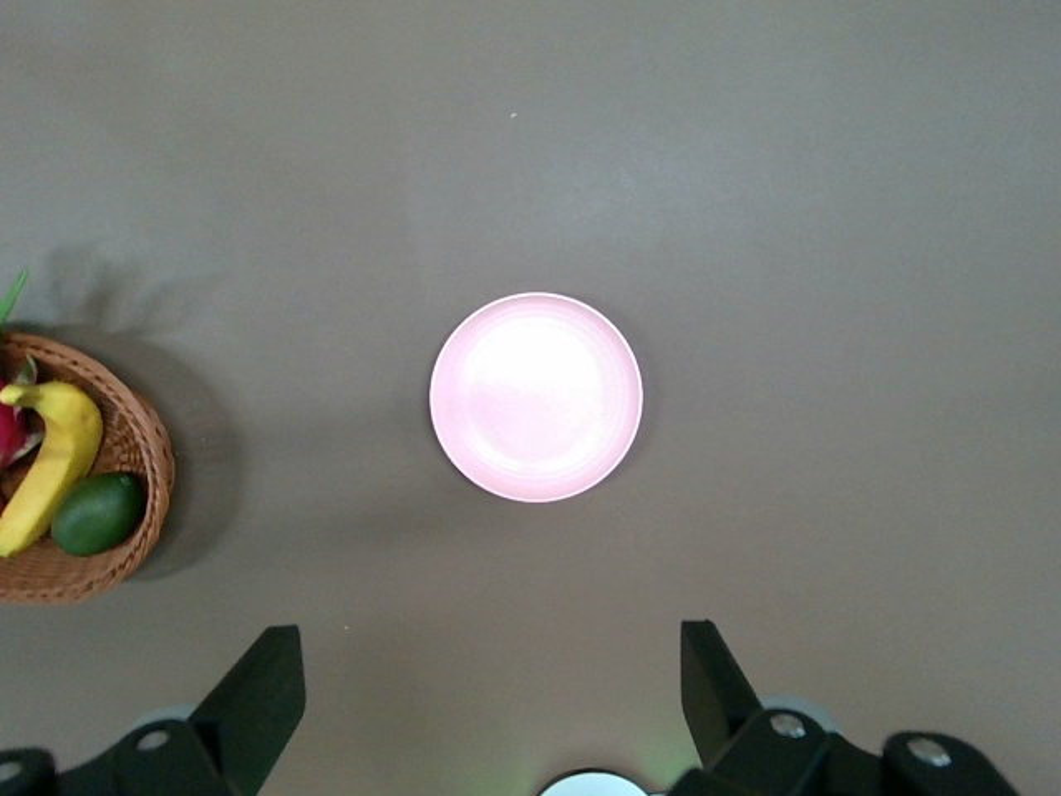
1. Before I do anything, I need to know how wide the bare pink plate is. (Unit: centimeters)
about 19.7 cm
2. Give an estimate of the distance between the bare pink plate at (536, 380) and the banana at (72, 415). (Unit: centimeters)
about 40.4 cm
